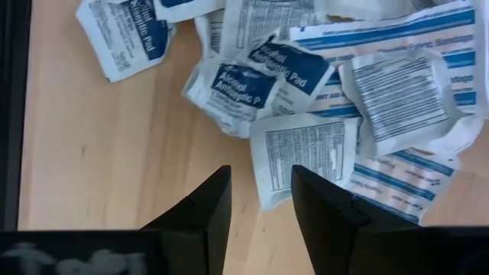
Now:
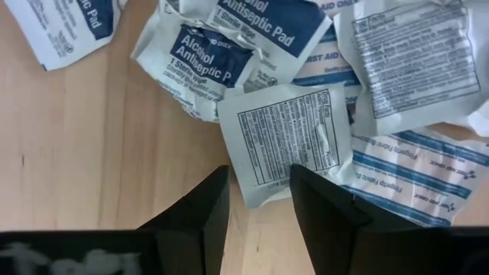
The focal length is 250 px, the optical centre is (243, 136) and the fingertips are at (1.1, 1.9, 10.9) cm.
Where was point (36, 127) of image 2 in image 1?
[95, 125]
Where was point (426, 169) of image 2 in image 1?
[402, 176]
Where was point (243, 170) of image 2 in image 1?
[263, 178]
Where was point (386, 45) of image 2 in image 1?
[377, 87]
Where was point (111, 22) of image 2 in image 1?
[164, 47]
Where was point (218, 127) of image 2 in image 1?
[248, 142]
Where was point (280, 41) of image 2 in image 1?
[295, 83]
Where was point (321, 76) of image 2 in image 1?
[327, 111]
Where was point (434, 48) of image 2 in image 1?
[412, 89]
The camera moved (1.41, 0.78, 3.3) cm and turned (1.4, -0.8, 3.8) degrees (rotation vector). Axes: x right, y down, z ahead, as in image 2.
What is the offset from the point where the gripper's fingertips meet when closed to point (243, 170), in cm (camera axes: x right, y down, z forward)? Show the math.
Same point in image 1: (263, 178)
Lens distortion: small
Corrected for the turn = (263, 178) rotated by (-1.4, 0.8, -3.8) degrees = (270, 183)
Disparity in x = 270 − 243 = 27 px
Pixels from centre = 270 − 243 = 27 px
Depth = (focal length × move right − pixels from centre × move ahead) ÷ disparity = (250 × 1.41 − 27 × 3.3) ÷ 27 = (352.5 − 89.1) ÷ 27 = 263.4 ÷ 27 = 9.8 cm
Right of the camera = (x − centre x) × depth ÷ focal length = (243 − 243) × 9.8 ÷ 250 = 0.0 cm
Down from the camera = (y − centre y) × depth ÷ focal length = (170 − 136) × 9.8 ÷ 250 = 1.3 cm
Offset = (right, down, depth) − fingertips = (0.0, 1.3, 9.8) − (1.1, 1.9, 10.9) = (-1.1, -0.6, -1.1) cm
Between the fingers? yes
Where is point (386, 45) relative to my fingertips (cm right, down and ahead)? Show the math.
Same point in image 1: (377, 87)
Lens distortion: small
Corrected for the turn = (377, 87) rotated by (-1.4, 0.8, -3.8) degrees = (377, 84)
Disparity in y = 84 − 45 = 39 px
Pixels from centre = 84 − 136 = -52 px
Depth = (focal length × move down − pixels from centre × move ahead) ÷ disparity = (250 × 0.78 − (-52) × 3.3) ÷ 39 = (195 − (-171.6)) ÷ 39 = 366.6 ÷ 39 = 9.4 cm
Right of the camera = (x − centre x) × depth ÷ focal length = (386 − 243) × 9.4 ÷ 250 = 5.4 cm
Down from the camera = (y − centre y) × depth ÷ focal length = (45 − 136) × 9.4 ÷ 250 = -3.4 cm
Offset = (right, down, depth) − fingertips = (5.4, -3.4, 9.4) − (1.1, 1.9, 10.9) = (4.3, -5.3, -1.5) cm
Between the fingers? no
